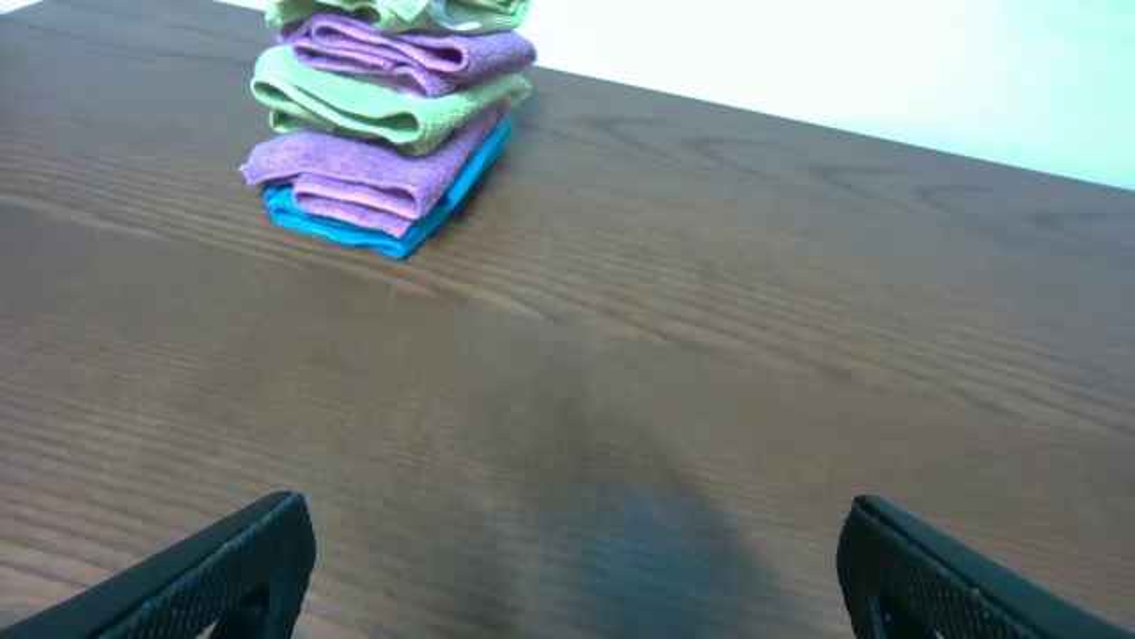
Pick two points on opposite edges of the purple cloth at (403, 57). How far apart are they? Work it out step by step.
True span ~ 13.8 cm
Edge pixels: (292, 45), (520, 70)
Span in the image = sqrt((520 - 292)**2 + (70 - 45)**2) = 229 px
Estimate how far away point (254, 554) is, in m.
0.079
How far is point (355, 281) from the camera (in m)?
0.324
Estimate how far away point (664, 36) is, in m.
0.564
